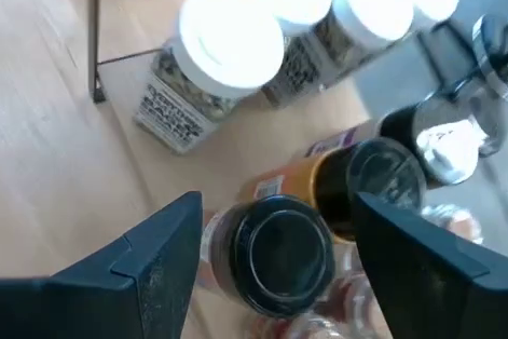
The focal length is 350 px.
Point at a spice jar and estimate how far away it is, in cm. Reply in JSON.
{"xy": [216, 62], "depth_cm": 13.1}
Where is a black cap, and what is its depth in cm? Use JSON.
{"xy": [374, 167], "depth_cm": 14.7}
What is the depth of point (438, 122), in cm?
17.0
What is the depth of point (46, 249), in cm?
22.3
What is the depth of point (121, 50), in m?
0.275
